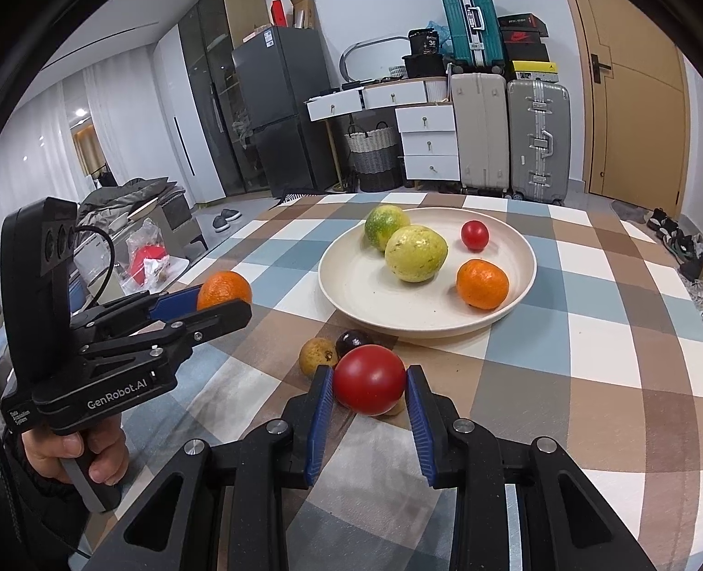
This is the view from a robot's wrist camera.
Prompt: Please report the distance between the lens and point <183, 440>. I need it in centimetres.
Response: 15.4 cm from the camera.

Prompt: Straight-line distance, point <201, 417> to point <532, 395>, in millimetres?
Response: About 223 mm, straight-line.

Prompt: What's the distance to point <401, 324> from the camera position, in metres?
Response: 0.197 m from the camera.

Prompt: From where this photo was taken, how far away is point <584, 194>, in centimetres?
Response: Point <584, 194> sits about 131.3 cm away.

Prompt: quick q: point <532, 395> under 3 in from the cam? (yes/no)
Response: No

